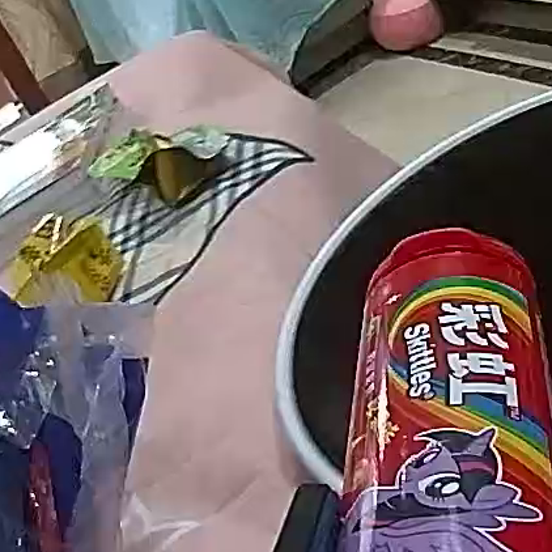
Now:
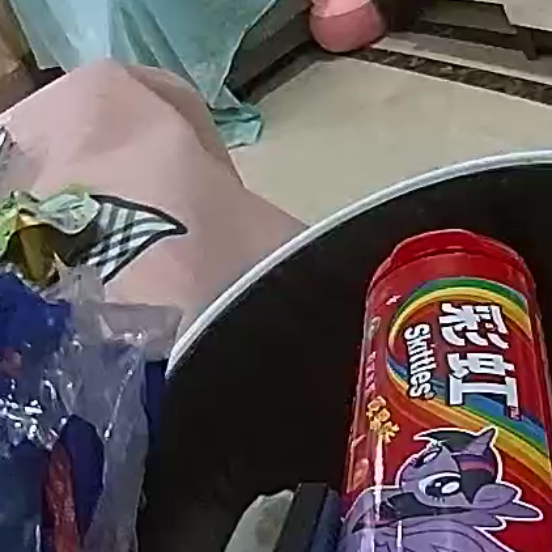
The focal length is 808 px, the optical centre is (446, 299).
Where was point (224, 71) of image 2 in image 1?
[287, 64]
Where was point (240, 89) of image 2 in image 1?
[301, 83]
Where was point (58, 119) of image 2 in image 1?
[160, 79]
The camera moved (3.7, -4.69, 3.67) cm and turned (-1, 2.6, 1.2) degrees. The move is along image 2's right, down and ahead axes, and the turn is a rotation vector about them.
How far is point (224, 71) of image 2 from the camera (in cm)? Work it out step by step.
In image 1: (287, 64)
Lens distortion: too large to triangulate
Depth by eye ≈ 167.6 cm
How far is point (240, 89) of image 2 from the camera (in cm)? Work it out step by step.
In image 1: (301, 83)
Lens distortion: too large to triangulate
Depth by eye ≈ 176.4 cm
